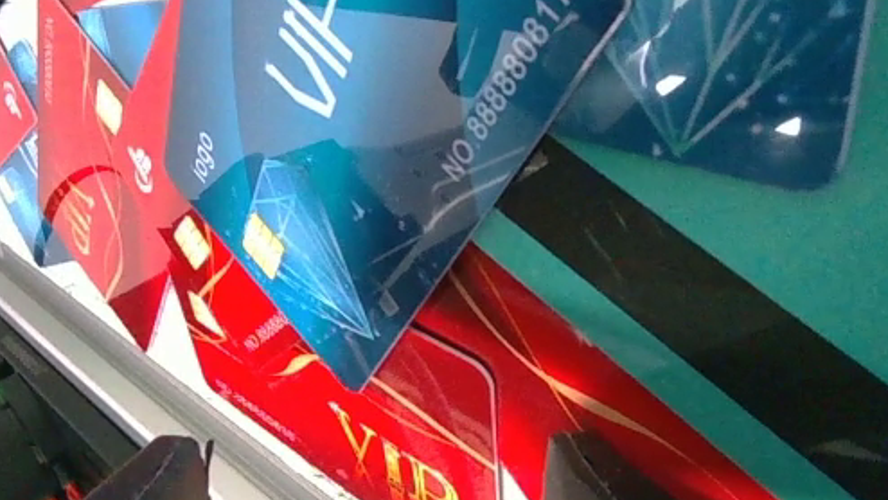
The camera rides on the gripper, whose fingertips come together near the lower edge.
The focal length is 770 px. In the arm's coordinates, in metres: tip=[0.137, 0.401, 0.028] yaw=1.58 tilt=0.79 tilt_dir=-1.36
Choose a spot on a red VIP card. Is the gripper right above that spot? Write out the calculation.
Red VIP card: pixel (414, 448)
Going straight down, the gripper lands at: (475, 401)
Gap right in the image ≈ -0.012 m
Gap up in the image ≈ -0.020 m
Image right, in the arm's axes = (cos(yaw), sin(yaw)) = (cos(1.58), sin(1.58)) = (-0.009, 1.000)
Image up, in the arm's axes = (-sin(yaw), cos(yaw)) = (-1.000, -0.009)
Move = gap right × image right + gap up × image up = -0.012 × (-0.009, 1.000) + (-0.020) × (-1.000, -0.009) = (0.020, -0.012) m
New position = tip + move = (0.137, 0.401) + (0.020, -0.012) = (0.157, 0.389) m
Length of the move = √(0.020² + (-0.012)²) = 0.023 m
Lined up (within 0.02 m)? 0.023 ≥ 0.02, so no
